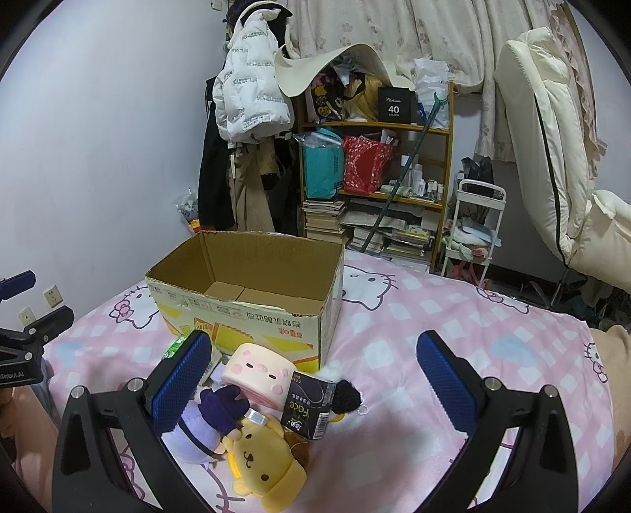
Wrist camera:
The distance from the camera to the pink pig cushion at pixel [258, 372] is 0.23 metres.
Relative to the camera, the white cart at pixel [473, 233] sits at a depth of 0.82 metres.
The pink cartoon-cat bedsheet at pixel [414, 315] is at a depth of 0.37 metres.
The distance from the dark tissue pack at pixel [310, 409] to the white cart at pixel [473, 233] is 0.92 metres.
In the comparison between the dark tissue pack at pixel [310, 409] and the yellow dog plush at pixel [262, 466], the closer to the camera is the yellow dog plush.
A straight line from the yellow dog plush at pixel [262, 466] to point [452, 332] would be 0.32 metres long.
